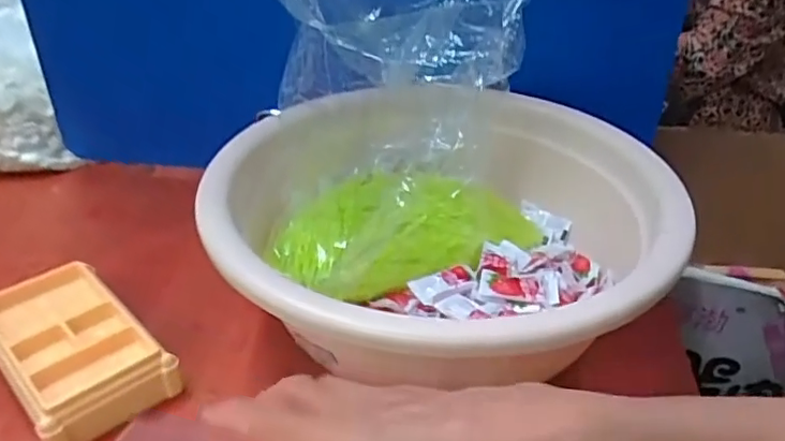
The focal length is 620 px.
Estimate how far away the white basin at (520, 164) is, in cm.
45.5
